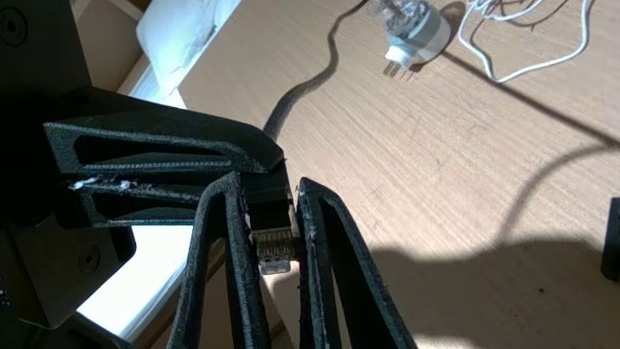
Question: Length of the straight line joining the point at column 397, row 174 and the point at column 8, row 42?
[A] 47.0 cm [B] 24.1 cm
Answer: [A]

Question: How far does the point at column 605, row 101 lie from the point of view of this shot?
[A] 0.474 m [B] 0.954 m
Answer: [A]

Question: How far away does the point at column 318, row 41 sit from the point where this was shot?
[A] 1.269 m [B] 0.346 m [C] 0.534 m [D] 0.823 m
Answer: [D]

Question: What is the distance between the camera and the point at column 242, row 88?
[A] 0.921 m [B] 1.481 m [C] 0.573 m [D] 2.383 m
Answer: [A]

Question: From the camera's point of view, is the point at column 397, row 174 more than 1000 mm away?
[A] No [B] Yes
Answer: [A]

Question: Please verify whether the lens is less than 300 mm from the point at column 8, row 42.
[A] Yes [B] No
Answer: [A]

